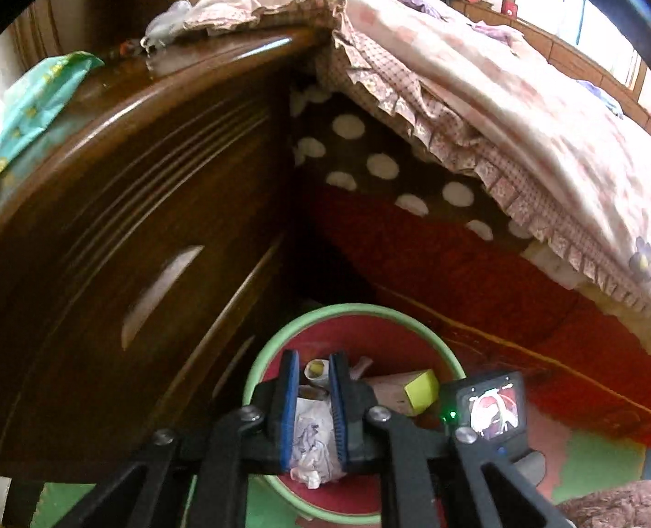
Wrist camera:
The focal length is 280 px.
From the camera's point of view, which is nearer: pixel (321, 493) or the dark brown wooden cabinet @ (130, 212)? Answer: dark brown wooden cabinet @ (130, 212)
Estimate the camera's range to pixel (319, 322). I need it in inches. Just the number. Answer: 12.5
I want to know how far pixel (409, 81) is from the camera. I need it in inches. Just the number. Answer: 7.1
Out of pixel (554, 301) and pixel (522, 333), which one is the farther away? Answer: pixel (522, 333)
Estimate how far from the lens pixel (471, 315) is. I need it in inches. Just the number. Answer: 14.1
